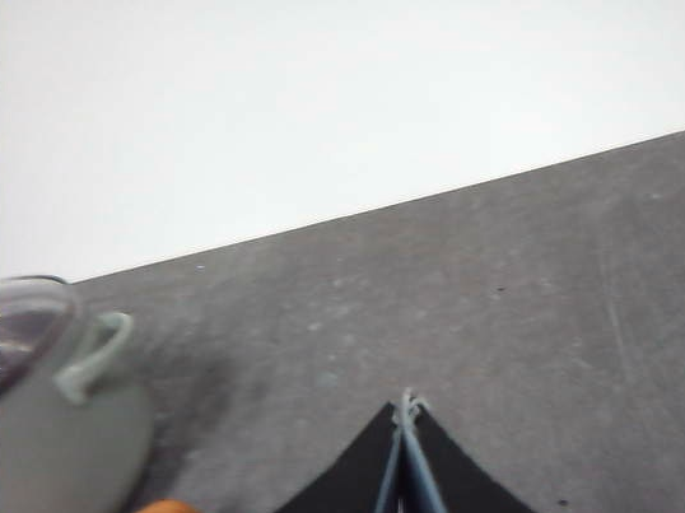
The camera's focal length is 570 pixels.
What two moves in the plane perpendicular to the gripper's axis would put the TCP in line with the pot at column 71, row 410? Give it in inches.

8.3 inches left, 4.7 inches down

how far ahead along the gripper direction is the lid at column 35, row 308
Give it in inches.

11.4 inches

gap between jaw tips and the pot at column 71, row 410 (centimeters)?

31.2 centimeters

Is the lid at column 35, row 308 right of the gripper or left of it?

Left

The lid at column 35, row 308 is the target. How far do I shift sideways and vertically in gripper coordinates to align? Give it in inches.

11.0 inches left, 3.5 inches down

